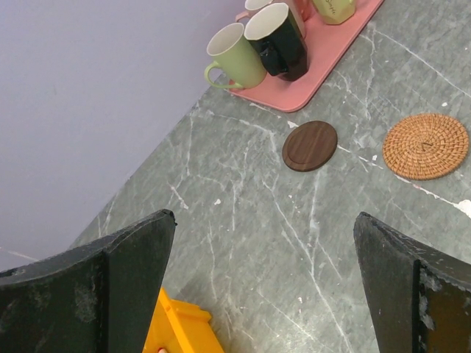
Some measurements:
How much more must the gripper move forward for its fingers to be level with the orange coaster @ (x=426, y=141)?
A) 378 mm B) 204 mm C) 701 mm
B
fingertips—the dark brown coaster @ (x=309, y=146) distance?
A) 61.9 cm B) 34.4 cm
B
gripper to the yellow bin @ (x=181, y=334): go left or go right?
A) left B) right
A
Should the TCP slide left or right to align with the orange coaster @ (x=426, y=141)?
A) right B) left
A
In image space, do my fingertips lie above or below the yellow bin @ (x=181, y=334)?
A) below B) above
B
